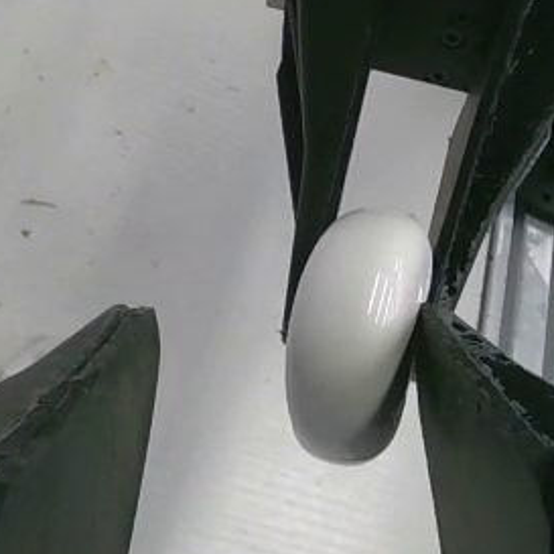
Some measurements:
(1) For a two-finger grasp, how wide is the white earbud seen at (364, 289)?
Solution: ~2.1 centimetres
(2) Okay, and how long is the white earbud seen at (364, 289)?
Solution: ~4.8 centimetres
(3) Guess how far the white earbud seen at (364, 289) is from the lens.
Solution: ~14.4 centimetres
